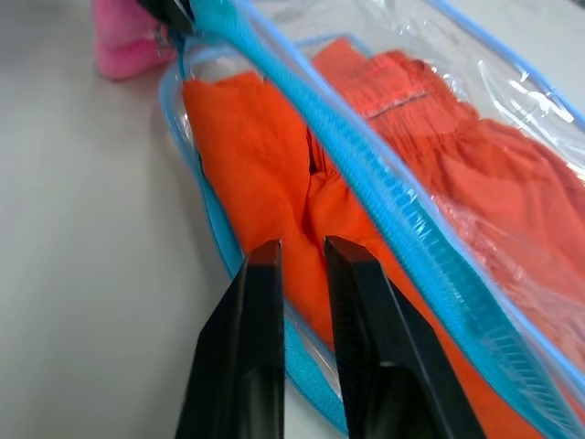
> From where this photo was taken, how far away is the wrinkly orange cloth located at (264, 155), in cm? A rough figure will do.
14 centimetres
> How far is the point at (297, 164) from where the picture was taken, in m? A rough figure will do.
0.14 metres
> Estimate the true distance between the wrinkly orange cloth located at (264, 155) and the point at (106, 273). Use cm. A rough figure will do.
8 centimetres
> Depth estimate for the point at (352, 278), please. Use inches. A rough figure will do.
3 inches
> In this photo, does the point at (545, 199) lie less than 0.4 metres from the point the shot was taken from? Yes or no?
yes
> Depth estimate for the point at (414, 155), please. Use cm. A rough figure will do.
18 centimetres
